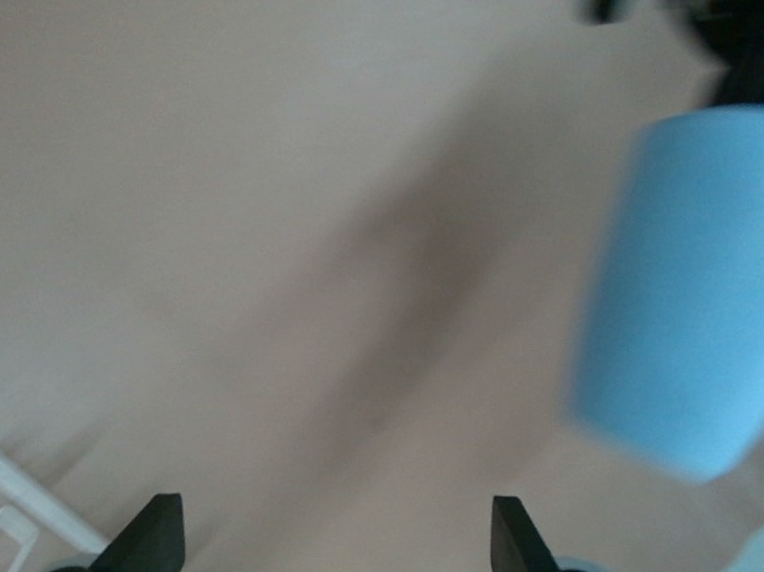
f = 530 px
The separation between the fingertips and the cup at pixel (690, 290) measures 194 mm.
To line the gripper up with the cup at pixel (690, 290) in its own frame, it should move 159 mm right and 73 mm up.
